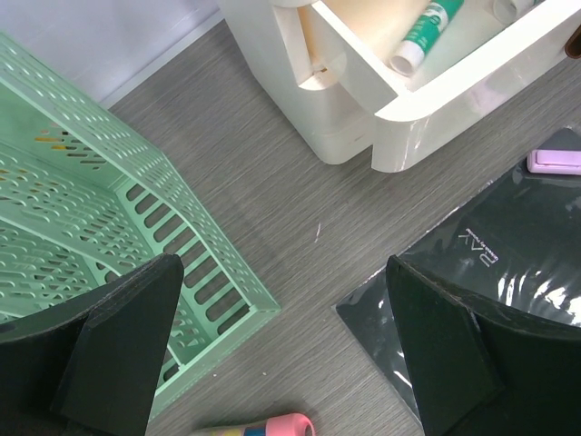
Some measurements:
[request] Gripper shoves the white cap seen at (408, 58) sideways, camera view: which way does it go, left or right?
[reply] right
[request] In a 1x2 grid whose cells are indexed by increasing x, which cell contains the white cap seen at (408, 58), column 0 or column 1?
[reply] column 1
